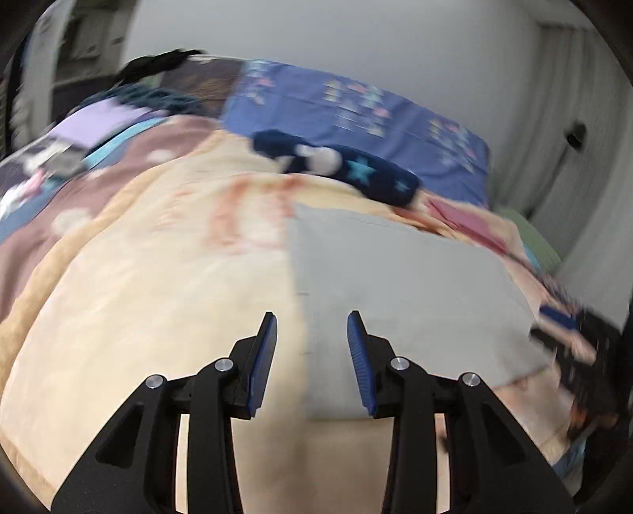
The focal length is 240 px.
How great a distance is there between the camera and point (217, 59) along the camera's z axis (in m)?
0.84

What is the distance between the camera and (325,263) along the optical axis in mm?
267

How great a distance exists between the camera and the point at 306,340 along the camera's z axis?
18.7 centimetres

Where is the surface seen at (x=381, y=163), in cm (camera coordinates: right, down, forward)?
(14.6, -20.0, 47.8)

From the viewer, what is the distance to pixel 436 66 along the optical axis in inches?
37.66

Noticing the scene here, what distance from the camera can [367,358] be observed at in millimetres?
82

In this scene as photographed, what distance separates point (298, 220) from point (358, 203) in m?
0.16

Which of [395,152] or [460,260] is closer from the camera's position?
[460,260]

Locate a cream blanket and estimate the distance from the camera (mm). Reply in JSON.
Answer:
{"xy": [139, 277], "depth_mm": 187}

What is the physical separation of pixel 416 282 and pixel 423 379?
9.82 inches

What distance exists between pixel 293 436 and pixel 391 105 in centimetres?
130.9

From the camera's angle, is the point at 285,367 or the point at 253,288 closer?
the point at 285,367

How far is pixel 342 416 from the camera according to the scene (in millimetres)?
145

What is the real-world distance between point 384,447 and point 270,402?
89 mm

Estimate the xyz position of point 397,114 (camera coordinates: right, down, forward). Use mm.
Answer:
(420, -722, 1020)

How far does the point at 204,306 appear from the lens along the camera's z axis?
0.18 meters

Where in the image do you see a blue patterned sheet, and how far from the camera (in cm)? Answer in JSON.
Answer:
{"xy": [356, 103], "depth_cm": 98.8}

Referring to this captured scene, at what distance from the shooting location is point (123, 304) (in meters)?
0.16

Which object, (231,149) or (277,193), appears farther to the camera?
(231,149)

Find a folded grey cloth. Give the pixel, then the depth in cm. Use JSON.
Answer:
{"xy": [396, 277], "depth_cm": 29.0}
